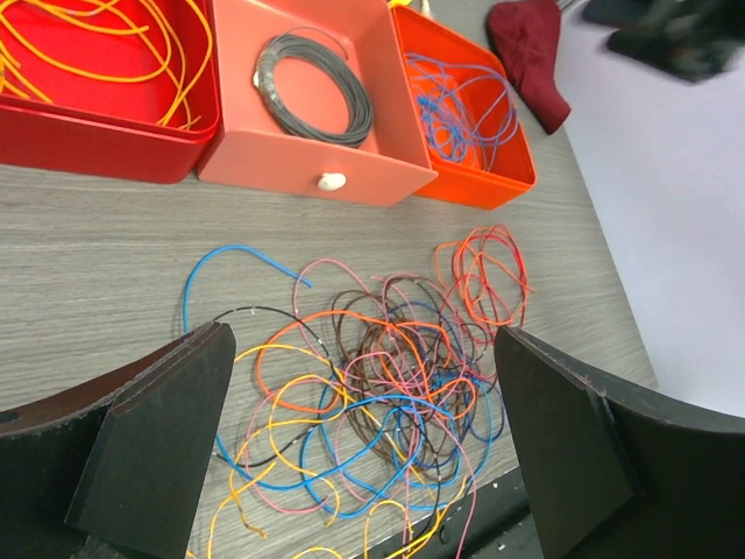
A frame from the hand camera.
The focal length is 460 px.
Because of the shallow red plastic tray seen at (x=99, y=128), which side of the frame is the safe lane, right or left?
right

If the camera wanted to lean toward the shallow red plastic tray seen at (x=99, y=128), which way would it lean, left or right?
left

